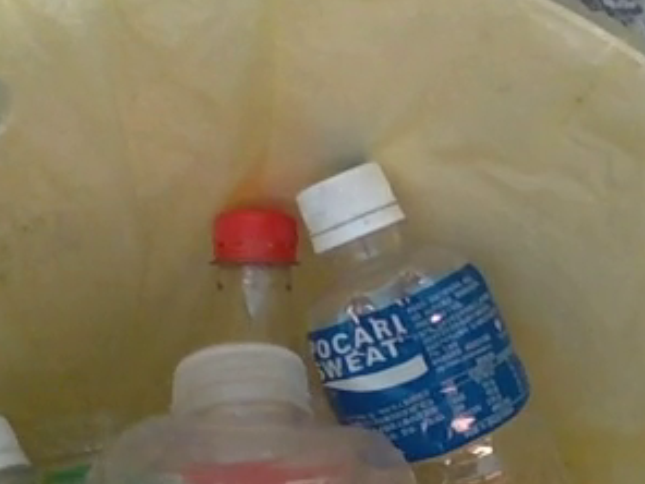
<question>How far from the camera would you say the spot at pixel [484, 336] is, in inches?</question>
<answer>The camera is 10.2 in from the spot at pixel [484, 336].</answer>
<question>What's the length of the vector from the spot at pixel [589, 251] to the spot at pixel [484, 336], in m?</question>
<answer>Roughly 0.040 m in a straight line.</answer>
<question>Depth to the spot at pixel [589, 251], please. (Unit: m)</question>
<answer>Around 0.246 m.</answer>
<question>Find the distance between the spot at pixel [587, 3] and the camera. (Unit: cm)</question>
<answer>25.3 cm, roughly.</answer>
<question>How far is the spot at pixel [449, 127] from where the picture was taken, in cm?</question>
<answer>Looks like 25.4 cm.</answer>
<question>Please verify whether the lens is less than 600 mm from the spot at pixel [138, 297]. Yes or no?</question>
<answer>yes</answer>
